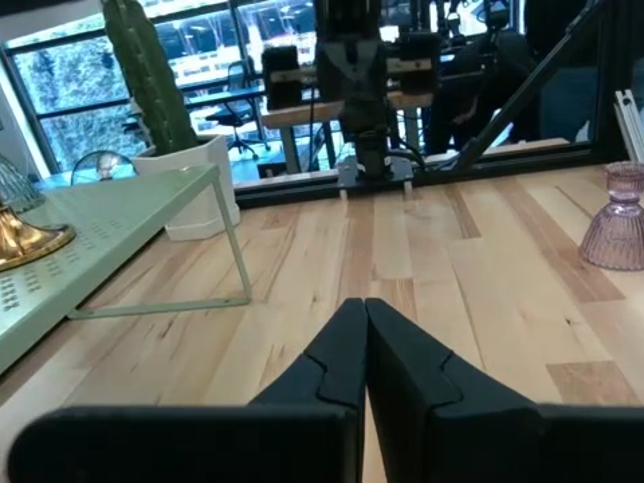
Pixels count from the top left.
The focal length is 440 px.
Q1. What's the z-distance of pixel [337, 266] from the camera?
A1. 53.3 centimeters or so.

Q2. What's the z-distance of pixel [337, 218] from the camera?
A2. 67.8 centimeters or so.

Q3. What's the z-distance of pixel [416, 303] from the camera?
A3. 42.9 centimeters or so.

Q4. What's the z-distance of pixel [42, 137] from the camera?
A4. 479.0 centimeters or so.

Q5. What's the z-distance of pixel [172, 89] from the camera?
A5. 65.2 centimeters or so.

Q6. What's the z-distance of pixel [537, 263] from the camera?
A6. 45.3 centimeters or so.

